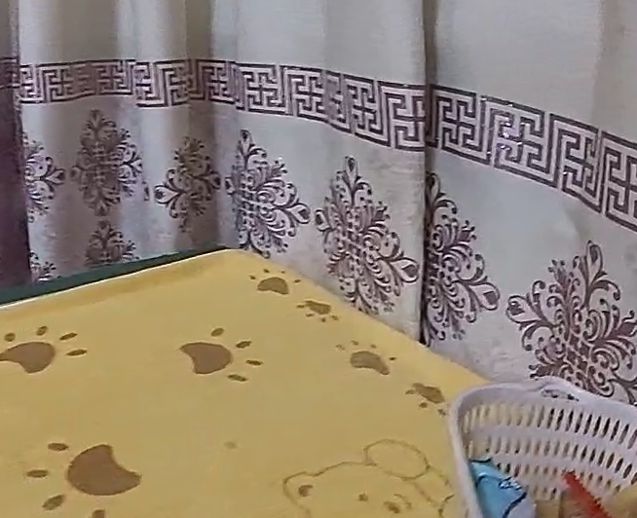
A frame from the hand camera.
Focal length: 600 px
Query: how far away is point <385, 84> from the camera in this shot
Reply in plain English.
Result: Looks like 43.0 cm.
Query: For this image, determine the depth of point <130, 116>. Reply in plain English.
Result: About 74.8 cm.
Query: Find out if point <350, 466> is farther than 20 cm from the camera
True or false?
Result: True
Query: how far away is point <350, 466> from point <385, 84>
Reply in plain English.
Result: 26.7 cm or so.
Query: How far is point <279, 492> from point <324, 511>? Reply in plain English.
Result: It comes to 2.8 cm.
